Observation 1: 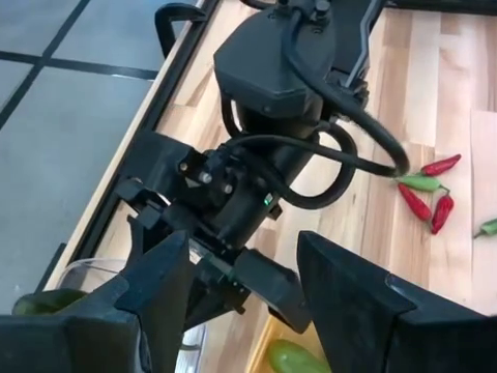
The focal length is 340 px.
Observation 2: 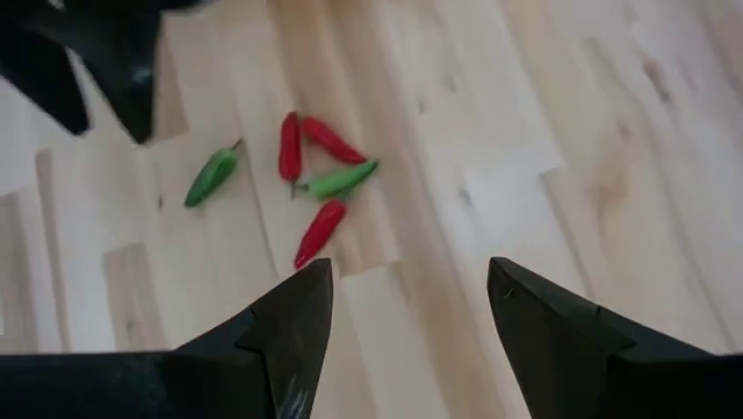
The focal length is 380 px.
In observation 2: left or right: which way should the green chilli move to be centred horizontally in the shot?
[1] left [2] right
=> 2
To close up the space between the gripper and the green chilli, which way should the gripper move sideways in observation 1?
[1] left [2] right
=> 2
